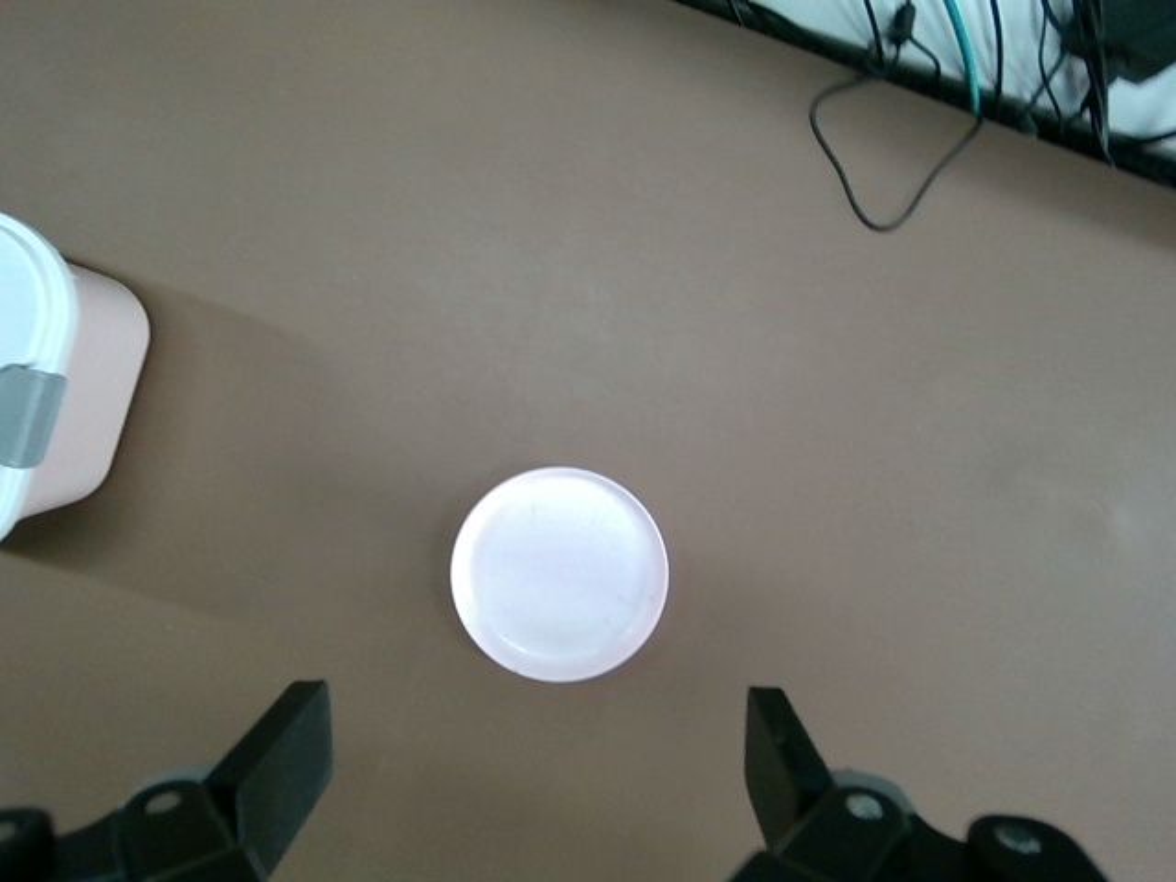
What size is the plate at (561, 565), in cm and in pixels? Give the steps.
Actual size ~ 18.7 cm
Opposite edges: (451, 574), (667, 574)
Size in the image = 667 - 451 = 216 px
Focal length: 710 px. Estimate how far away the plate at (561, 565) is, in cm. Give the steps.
Depth = focal length * actual size / size in the image = 710 * 18.7 / 216 = 61.5 cm
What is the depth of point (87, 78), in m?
0.59
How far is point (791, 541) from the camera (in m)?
0.63
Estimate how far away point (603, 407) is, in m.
0.62
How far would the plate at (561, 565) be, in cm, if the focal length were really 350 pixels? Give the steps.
Depth = focal length * actual size / size in the image = 350 * 18.7 / 216 = 30.3 cm
